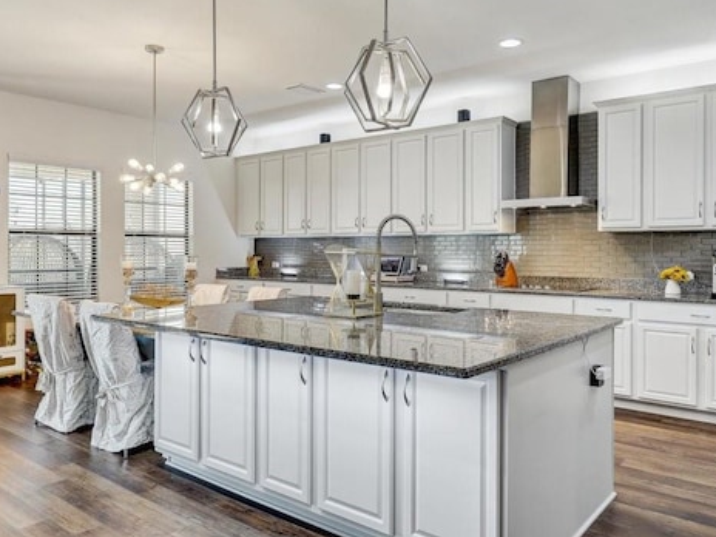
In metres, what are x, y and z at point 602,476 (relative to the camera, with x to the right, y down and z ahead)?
(1.16, 0.98, 2.81)

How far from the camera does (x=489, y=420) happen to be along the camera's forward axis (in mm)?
2030

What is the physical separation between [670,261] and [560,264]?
0.94 metres

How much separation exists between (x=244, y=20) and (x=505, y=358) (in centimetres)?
307

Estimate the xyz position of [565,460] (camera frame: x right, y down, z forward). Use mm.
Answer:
(851, 786, 2429)

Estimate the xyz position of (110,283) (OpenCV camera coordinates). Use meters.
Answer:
(-2.67, 0.15, 6.68)

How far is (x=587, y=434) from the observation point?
8.61 feet

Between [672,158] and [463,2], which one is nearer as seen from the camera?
[463,2]

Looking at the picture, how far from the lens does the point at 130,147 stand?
22.3 ft

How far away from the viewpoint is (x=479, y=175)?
5508 mm

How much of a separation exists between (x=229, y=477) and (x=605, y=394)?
188 cm

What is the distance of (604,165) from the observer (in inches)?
188

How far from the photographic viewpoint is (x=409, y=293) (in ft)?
19.2

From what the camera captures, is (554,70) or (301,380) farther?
(554,70)

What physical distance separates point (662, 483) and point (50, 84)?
18.9 ft

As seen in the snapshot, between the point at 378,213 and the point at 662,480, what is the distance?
12.6 ft

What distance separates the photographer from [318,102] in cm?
620

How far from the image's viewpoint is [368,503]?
2.40 meters

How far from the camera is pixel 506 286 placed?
217 inches

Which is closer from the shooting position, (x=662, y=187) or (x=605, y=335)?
(x=605, y=335)

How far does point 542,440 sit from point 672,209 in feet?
9.87

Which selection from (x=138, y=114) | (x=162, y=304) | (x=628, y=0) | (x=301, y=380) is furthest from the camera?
(x=138, y=114)

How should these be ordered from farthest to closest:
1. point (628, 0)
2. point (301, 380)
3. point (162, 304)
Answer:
point (162, 304), point (628, 0), point (301, 380)
